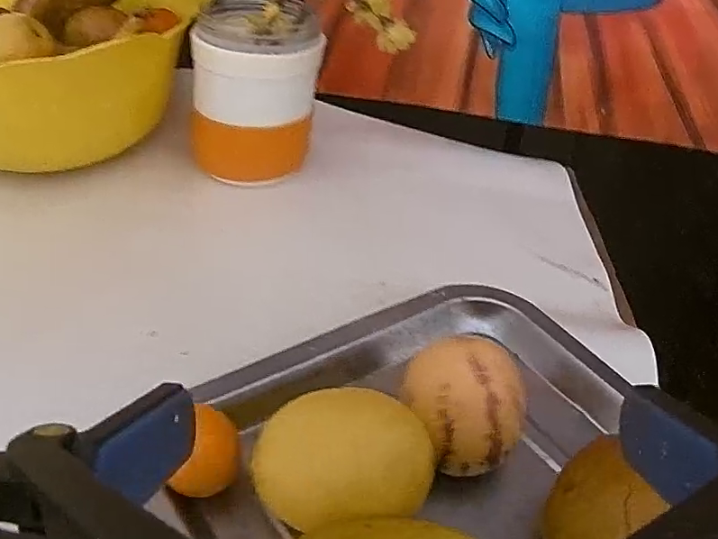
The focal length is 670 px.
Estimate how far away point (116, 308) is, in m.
0.307
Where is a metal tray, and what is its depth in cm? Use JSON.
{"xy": [574, 394], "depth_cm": 29.5}
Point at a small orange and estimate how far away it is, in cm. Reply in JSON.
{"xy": [209, 471], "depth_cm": 22.0}
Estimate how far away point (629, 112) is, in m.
0.815
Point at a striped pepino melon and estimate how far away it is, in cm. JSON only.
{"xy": [464, 386], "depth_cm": 23.8}
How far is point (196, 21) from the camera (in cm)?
37.9
